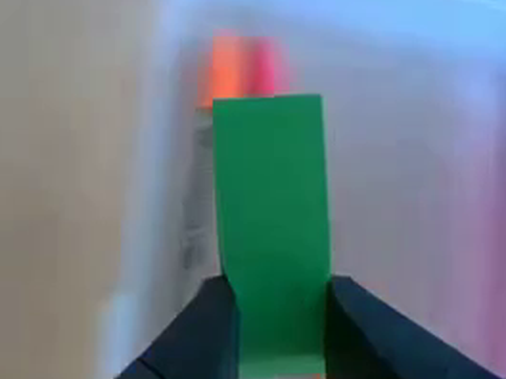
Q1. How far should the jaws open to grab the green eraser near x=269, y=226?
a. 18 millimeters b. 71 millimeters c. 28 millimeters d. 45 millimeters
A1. a

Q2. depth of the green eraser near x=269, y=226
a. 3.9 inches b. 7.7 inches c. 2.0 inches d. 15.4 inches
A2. a

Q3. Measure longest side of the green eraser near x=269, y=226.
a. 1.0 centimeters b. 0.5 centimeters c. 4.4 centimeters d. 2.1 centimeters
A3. c

